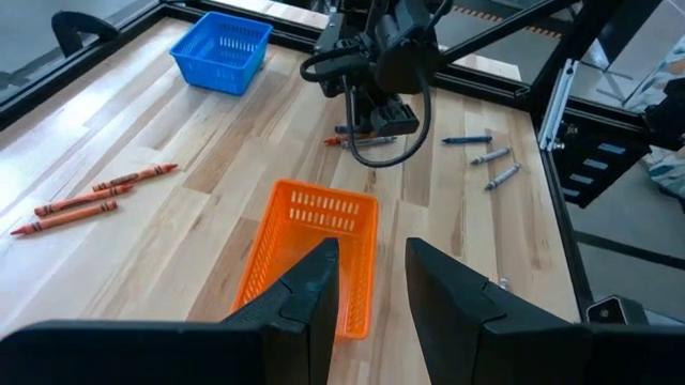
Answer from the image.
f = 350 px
Find the depth of pixel 259,89. (Unit: m) No need to be exact. Tell me briefly.

The camera is 0.57 metres from pixel 259,89.

Which of the two, pixel 33,368 or the orange basket at 295,237, is further from the camera? Tell me briefly.

Probably the orange basket at 295,237.

Which is nearest the camera out of pixel 437,103 and pixel 366,134? Tell me briefly.

That would be pixel 366,134.

Which is farther from the spot the photo was taken from, pixel 527,216 or pixel 543,41? Tell me briefly.

That's pixel 543,41.

